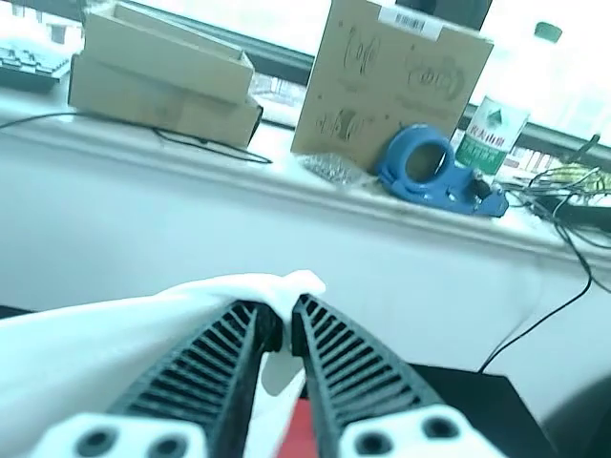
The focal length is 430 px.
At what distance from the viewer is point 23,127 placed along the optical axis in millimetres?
453

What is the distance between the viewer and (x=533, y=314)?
629 mm

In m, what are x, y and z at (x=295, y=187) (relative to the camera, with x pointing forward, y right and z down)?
(0.513, -0.022, -0.050)

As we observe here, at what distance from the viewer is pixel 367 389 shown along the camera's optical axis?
0.087 m

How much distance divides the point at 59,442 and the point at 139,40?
468mm

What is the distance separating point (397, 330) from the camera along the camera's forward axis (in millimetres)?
633

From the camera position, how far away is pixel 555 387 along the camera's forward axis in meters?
0.689

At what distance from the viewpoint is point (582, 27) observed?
2.572 feet

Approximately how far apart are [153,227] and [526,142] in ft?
2.245

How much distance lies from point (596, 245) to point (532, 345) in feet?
0.573

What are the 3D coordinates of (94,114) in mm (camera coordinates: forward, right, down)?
(485, -246, -128)

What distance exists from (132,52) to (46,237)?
0.247 m

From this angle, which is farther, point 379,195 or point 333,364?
point 379,195

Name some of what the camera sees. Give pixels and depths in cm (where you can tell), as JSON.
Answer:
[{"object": "blue tape dispenser", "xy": [430, 172], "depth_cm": 59.9}, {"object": "shirt", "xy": [115, 334]}, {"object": "bottle", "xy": [492, 125], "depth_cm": 58.2}]

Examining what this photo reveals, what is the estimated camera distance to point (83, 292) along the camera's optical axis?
22.36 inches

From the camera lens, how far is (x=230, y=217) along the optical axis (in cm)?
53.2
